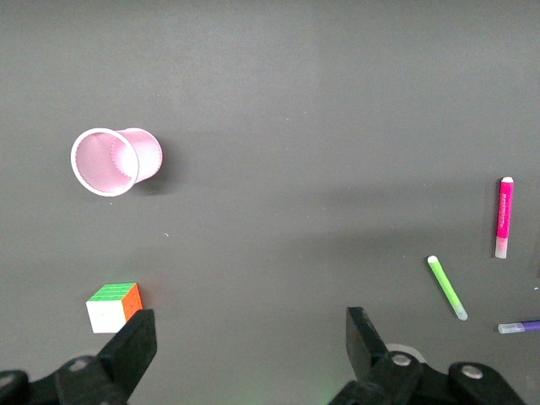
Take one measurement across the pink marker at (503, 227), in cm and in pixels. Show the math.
Actual span: about 13.3 cm
Opposite edges: (501, 258), (507, 177)
Apparent span = sqrt((507 - 501)^2 + (258 - 177)^2) = 81 px
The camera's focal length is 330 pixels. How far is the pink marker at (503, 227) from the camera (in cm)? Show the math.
Depth = focal length * actual span / apparent span = 330 * 13.3 / 81 = 54.2 cm
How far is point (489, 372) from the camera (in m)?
0.096
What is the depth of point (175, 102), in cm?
49.2
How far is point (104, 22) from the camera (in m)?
0.467
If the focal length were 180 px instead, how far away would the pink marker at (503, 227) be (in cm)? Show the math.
Depth = focal length * actual span / apparent span = 180 * 13.3 / 81 = 29.6 cm
